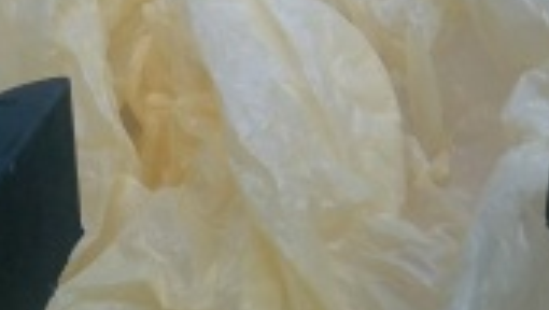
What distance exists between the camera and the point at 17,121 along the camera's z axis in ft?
0.270

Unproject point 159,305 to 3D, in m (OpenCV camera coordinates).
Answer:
(-0.026, 0.034, 0.162)

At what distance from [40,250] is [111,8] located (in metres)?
0.108

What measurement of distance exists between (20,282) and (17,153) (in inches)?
0.56

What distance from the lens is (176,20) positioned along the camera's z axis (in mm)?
173

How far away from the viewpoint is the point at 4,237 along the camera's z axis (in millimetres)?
72

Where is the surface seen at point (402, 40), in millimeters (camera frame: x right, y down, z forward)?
(34, -31, 189)

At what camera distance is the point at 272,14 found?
0.566 feet

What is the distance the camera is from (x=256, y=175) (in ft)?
0.518

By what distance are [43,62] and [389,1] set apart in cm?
9.2

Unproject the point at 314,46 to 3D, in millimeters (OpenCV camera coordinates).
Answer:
(10, -27, 174)

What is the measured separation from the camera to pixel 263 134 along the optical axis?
0.526 feet

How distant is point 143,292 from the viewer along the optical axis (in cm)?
16.2

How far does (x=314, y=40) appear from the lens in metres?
0.175

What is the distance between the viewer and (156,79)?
18.4 centimetres
